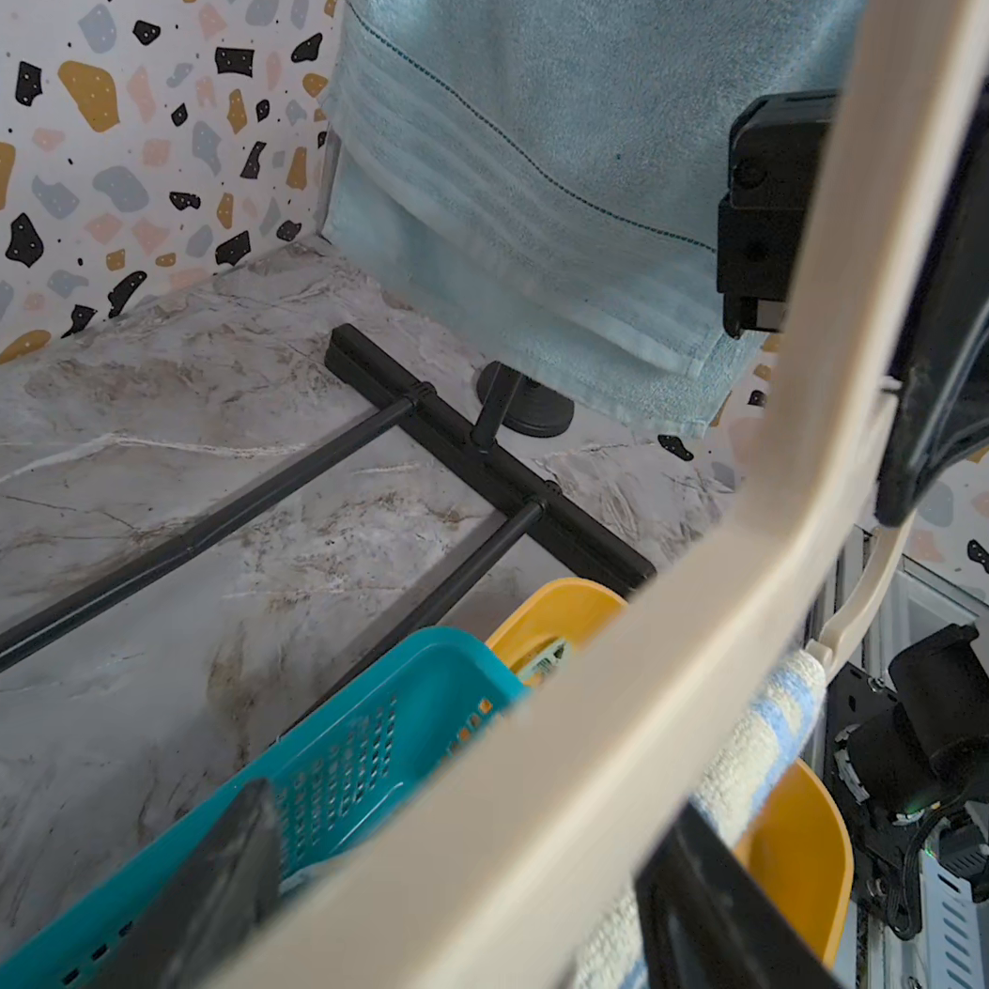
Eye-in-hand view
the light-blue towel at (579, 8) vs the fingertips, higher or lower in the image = higher
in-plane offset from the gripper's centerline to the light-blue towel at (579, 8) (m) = 0.061 to the right / 0.128 up
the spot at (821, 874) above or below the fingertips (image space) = below
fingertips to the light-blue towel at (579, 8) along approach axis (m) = 0.299
